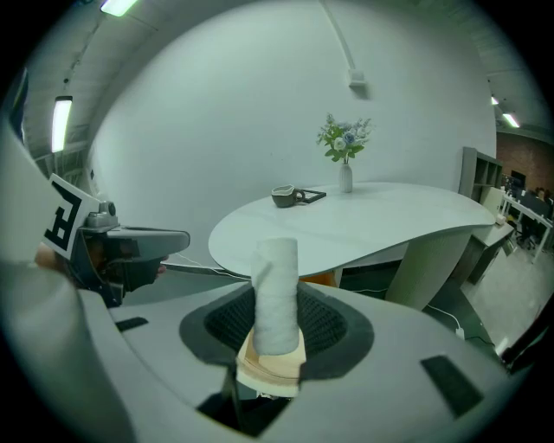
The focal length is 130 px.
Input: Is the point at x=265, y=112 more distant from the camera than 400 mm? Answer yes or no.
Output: yes
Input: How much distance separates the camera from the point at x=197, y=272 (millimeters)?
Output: ~1244 mm
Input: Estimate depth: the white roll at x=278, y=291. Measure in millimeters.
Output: ~92 mm
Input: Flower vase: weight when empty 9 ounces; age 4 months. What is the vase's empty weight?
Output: 9 ounces
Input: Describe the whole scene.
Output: A gripper holds a white, cylindrical roll-like object in the foreground. Behind it is a white curved table with a vase of flowers, a dark cup-like object and a dark flat item on it, against a plain pale wall. Shelves and a desk are visible off to the right, and ceiling lights shine overhead.
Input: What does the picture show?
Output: A wide-angle view from a gripper holding a white roll-like object, with a white table and a vase of flowers behind it in an office-like room.
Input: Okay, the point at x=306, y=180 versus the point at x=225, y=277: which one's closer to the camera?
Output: the point at x=306, y=180
